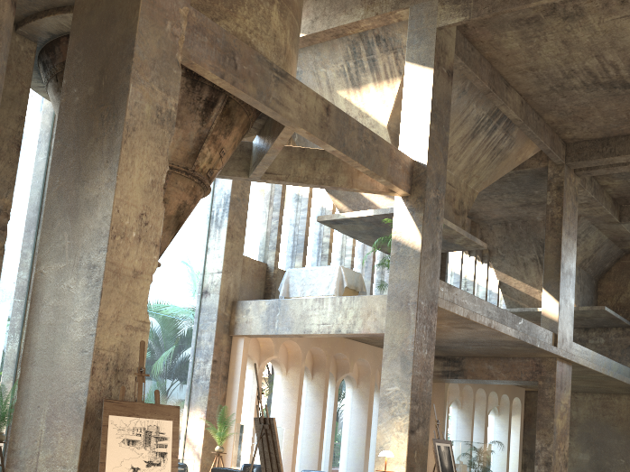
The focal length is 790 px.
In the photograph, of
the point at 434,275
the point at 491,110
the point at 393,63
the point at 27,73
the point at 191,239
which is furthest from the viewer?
the point at 191,239

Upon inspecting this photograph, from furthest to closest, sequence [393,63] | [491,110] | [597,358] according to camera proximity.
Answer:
[597,358]
[491,110]
[393,63]

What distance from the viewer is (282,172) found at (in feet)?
45.6

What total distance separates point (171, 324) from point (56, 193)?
49.5 m

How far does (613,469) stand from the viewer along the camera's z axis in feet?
85.3

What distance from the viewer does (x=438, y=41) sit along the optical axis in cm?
1454

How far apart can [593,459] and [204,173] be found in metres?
20.5

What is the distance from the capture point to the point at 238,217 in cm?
1673

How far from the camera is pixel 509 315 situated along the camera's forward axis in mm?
16993

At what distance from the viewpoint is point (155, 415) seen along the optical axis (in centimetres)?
709

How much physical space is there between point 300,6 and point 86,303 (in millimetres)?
6587

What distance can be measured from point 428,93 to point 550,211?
731 centimetres

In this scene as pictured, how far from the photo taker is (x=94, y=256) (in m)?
7.55

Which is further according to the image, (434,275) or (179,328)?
(179,328)

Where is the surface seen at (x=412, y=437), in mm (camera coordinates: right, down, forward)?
(1600, 3316, 12793)

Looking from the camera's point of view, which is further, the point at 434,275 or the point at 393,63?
the point at 393,63

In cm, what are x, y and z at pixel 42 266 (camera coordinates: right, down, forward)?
(-270, 31, 800)

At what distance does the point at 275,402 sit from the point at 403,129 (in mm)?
42718

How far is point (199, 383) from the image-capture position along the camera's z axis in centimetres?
1577

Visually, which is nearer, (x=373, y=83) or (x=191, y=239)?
(x=373, y=83)

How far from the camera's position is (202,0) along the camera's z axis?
34.6ft

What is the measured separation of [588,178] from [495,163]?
13.1ft

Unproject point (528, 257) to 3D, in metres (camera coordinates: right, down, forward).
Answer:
(7.01, 0.71, 25.87)
